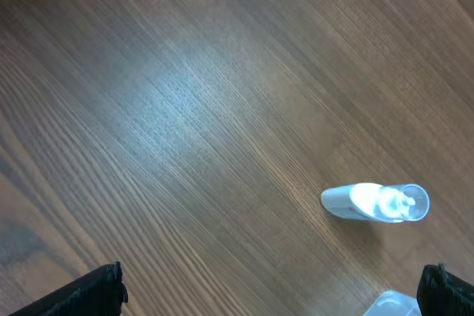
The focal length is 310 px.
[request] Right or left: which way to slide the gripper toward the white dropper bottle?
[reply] Right, that's it.
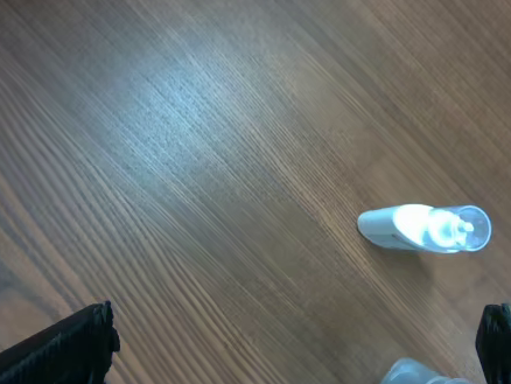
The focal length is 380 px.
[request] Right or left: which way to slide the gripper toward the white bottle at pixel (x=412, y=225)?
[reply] Right, that's it.
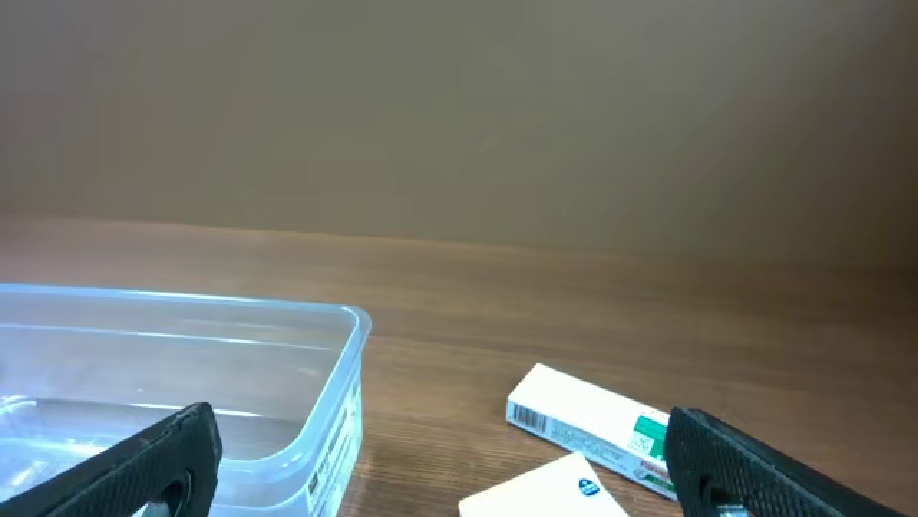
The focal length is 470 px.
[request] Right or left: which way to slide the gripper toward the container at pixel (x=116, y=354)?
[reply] Left, that's it.
